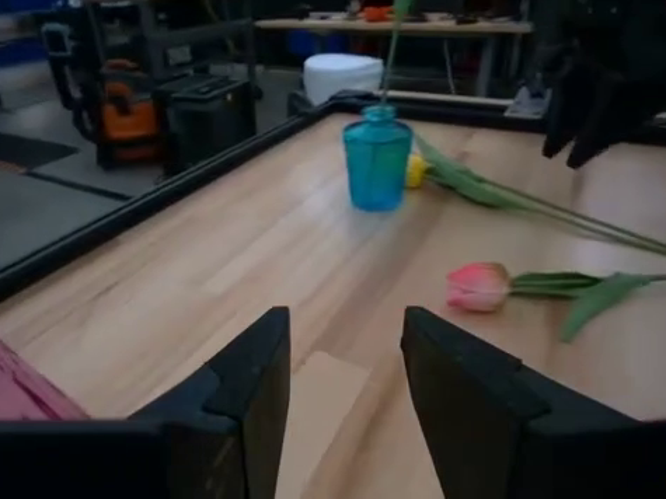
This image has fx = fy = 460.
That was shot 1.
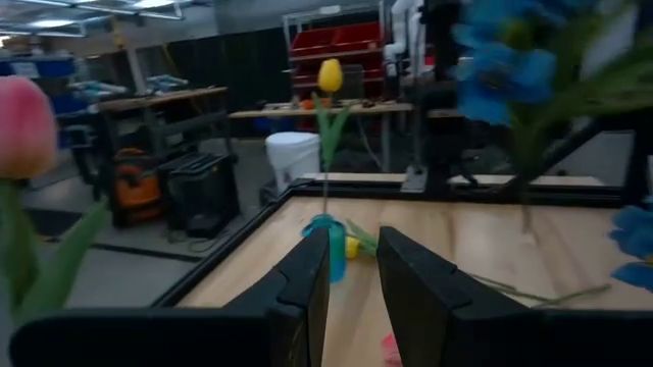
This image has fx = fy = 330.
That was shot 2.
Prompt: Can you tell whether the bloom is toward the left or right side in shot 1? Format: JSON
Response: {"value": "right"}

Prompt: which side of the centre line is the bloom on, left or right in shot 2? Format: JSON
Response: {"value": "left"}

